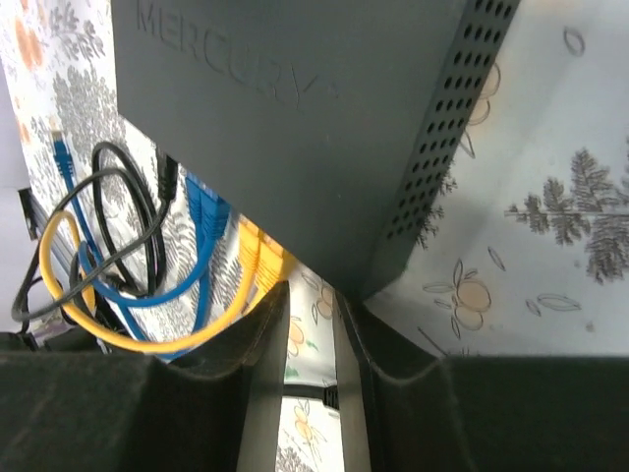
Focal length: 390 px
What's the remaining forward stroke to the small black box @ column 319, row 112? Roughly is fine.
0.01m

